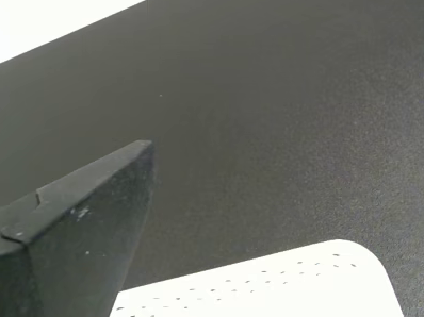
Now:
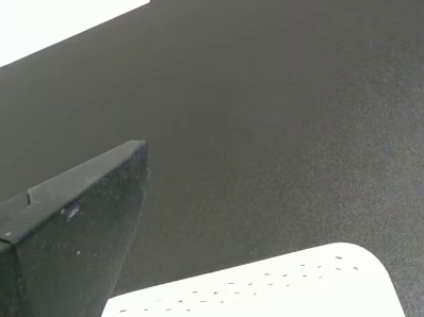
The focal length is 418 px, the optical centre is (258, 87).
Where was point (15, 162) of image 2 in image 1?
[12, 159]
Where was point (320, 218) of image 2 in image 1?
[317, 216]
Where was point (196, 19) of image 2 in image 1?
[194, 16]
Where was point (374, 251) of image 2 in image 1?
[372, 248]
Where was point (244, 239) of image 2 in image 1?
[242, 237]
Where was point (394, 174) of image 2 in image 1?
[392, 172]
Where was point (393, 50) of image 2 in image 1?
[391, 48]
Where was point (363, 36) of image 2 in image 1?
[361, 34]
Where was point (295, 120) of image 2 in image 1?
[293, 118]
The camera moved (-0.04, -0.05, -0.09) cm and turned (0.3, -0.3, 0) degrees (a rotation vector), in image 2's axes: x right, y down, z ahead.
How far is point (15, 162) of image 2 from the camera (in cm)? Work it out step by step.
Match in image 1: (12, 159)
Lens distortion: small
Corrected for the turn = (12, 159) rotated by (-0.3, 0.3, 0) degrees = (15, 161)
Disparity in y = 161 - 162 = -1 px, too small to triangulate
Depth by eye ≈ 41.9 cm
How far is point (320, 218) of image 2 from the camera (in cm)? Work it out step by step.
Match in image 1: (317, 216)
Lens distortion: small
Corrected for the turn = (317, 216) rotated by (-0.3, 0.3, 0) degrees = (319, 218)
Disparity in x = 319 - 320 = -1 px, too small to triangulate
Depth by eye ≈ 34.1 cm
